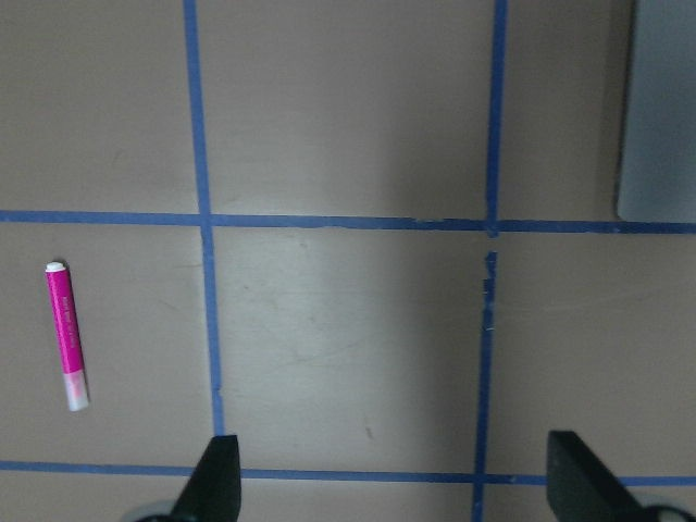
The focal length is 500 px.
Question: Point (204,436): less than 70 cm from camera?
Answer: yep

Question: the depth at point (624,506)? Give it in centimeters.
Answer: about 10.9 cm

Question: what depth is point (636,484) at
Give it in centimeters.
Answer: about 44.8 cm

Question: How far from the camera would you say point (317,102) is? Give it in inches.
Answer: about 14.5 in

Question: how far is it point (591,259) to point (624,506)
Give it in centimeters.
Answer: about 32.1 cm

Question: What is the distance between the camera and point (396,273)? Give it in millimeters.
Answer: about 400 mm

